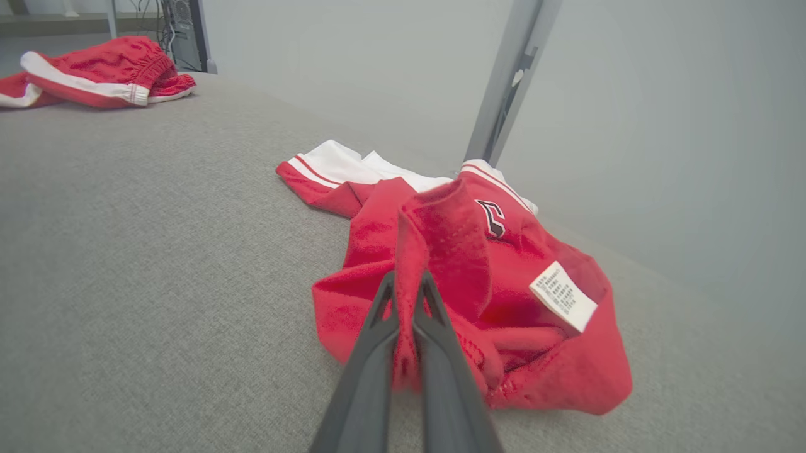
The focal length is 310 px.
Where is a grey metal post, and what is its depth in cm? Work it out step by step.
Pixel: (524, 43)
Endpoints: (491, 72), (528, 85)
Size in the image = √((528 − 491)² + (85 − 72)²) = 39 px
Actual size ≈ 6.8 cm
Distance from the camera = focal length × actual size ÷ size in the image = 310 × 6.8 ÷ 39 = 54.1 cm
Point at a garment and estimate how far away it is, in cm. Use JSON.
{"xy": [116, 74], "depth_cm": 34.0}
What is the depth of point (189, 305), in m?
0.177
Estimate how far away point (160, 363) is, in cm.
15.4
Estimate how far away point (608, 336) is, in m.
0.158
